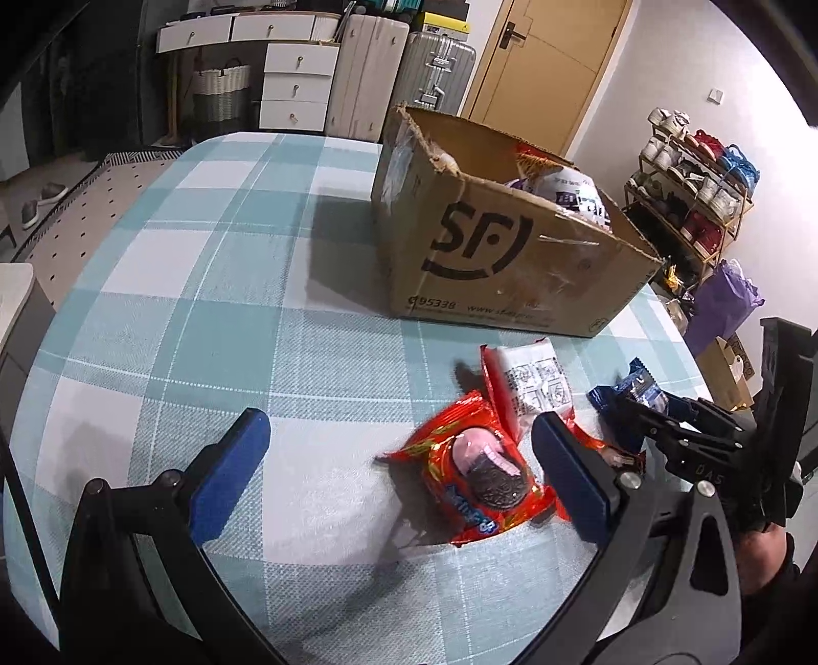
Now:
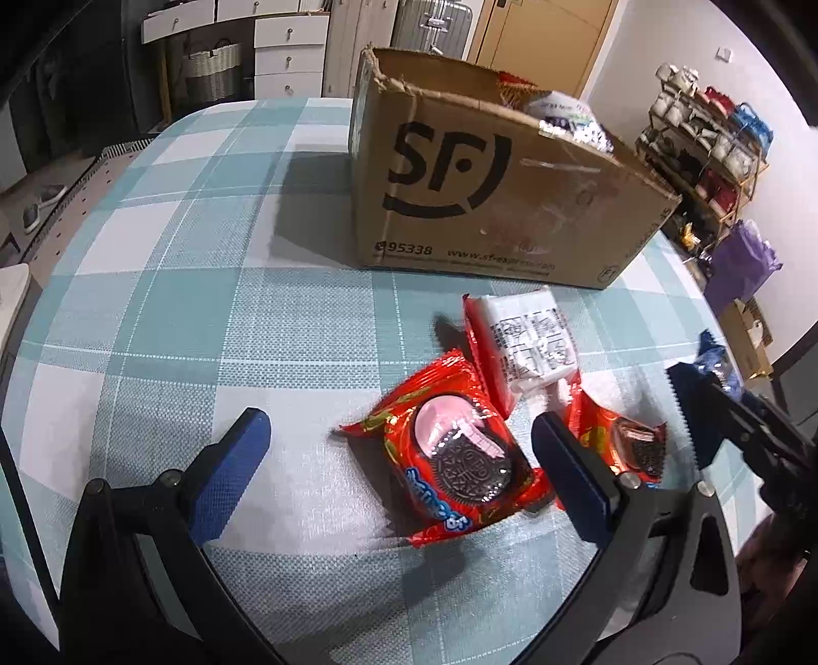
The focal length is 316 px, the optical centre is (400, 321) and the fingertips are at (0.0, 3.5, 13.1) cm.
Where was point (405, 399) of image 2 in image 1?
[441, 431]
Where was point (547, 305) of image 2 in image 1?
[548, 354]
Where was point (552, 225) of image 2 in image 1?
[556, 286]
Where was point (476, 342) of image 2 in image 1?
[492, 385]
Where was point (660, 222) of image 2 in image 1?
[646, 281]
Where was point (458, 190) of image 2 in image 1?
[485, 258]
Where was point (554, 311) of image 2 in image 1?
[554, 359]
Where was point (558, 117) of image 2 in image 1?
[567, 193]
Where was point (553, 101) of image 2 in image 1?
[564, 176]
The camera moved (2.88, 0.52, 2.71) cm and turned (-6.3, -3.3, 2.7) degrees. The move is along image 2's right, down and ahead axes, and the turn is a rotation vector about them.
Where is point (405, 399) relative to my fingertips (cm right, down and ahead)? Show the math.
Same point in image 1: (441, 431)
Lens distortion: small
Corrected for the turn = (441, 431) rotated by (6.3, 3.3, -2.7) degrees = (462, 392)
Disparity in x = 462 − 405 = 57 px
Pixels from centre = 462 − 400 = 62 px
Depth = (focal length × move right − pixels from centre × move ahead) ÷ disparity = (316 × 2.88 − 62 × 2.71) ÷ 57 = (910.08 − 168.02) ÷ 57 = 742.06 ÷ 57 = 13.0 cm
Right of the camera = (x − centre x) × depth ÷ focal length = (405 − 400) × 13.0 ÷ 316 = 0.2 cm
Down from the camera = (y − centre y) × depth ÷ focal length = (399 − 321) × 13.0 ÷ 316 = 3.2 cm
Offset = (right, down, depth) − fingertips = (0.2, 3.2, 13.0) − (0.0, 3.5, 13.1) = (0.2, -0.3, -0.1) cm
Between the fingers? yes
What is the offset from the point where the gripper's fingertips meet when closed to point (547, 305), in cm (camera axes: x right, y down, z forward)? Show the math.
Same point in image 1: (548, 354)
Lens distortion: too large to triangulate
Estimated depth ≈ 16.0 cm
Right of the camera ≈ 8.1 cm
Down from the camera ≈ -0.9 cm
Offset = (right, down, depth) − fingertips = (8.1, -0.9, 16.0) − (0.0, 3.5, 13.1) = (8.1, -4.4, 2.9) cm
Between the fingers? no
